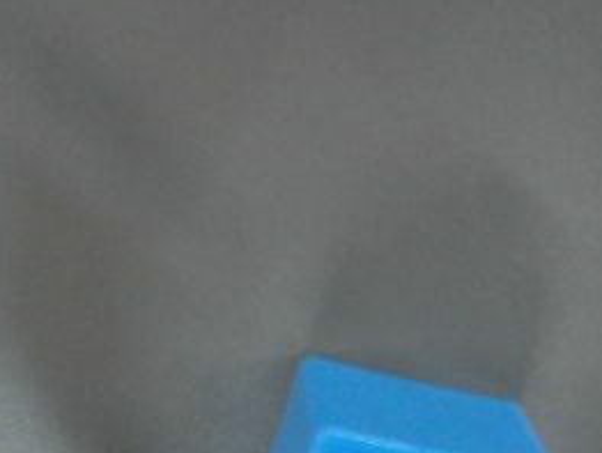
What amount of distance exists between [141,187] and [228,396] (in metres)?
0.033

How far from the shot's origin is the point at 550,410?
0.154 meters

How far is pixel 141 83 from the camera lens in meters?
0.131

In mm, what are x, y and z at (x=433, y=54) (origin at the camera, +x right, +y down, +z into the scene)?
(16, -21, 133)

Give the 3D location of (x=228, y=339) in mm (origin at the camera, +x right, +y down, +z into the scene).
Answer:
(-10, 15, 145)

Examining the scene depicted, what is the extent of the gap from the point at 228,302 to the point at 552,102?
4.9 cm

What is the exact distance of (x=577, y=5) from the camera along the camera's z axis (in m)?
0.132

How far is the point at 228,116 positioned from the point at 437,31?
1.09 inches

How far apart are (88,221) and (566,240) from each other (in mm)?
63

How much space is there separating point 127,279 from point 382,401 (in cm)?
3.7

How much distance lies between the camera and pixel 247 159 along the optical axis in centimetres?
13.6

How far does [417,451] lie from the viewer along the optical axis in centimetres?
13.4

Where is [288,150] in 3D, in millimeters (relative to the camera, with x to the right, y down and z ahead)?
(-2, -10, 136)

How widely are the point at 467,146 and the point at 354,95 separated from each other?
0.016 meters

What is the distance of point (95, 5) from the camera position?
0.127 meters

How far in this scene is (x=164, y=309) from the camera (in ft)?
0.466

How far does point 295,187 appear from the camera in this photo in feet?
0.451

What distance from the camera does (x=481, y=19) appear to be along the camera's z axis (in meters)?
0.132
